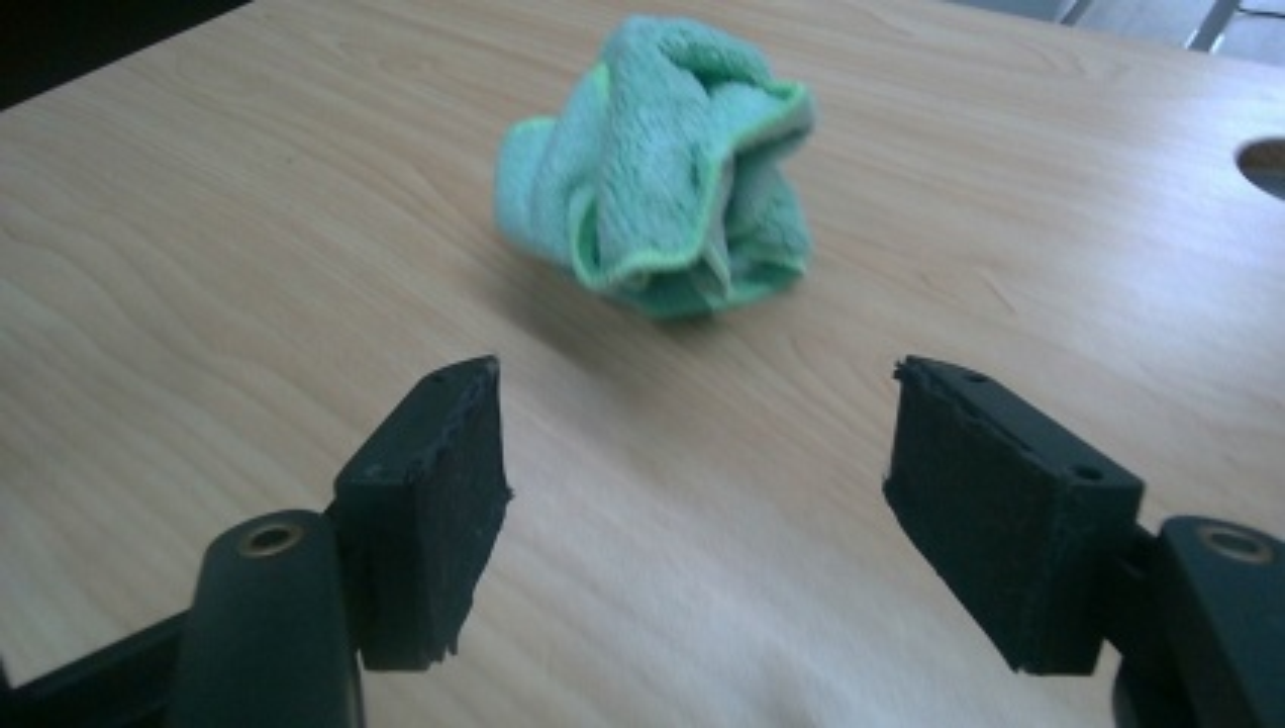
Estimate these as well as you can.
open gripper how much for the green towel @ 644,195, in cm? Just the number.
8.6
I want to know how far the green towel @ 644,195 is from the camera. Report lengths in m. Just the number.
0.179
